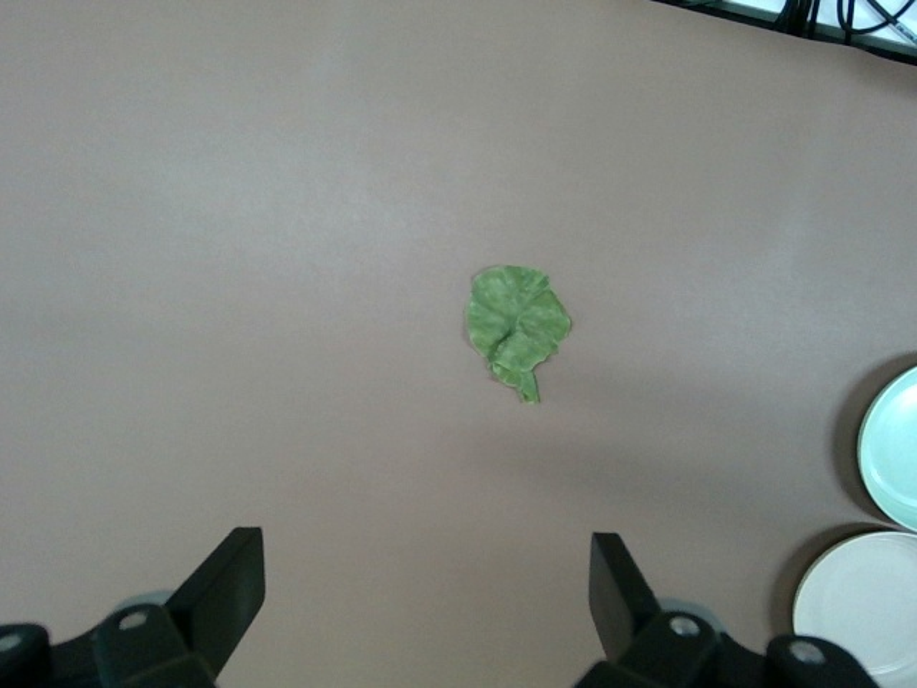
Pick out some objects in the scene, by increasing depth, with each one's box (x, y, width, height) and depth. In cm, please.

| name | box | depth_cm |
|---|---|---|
| green leaf | [466, 265, 104, 138] | 60.0 |
| white plate | [794, 532, 123, 156] | 61.9 |

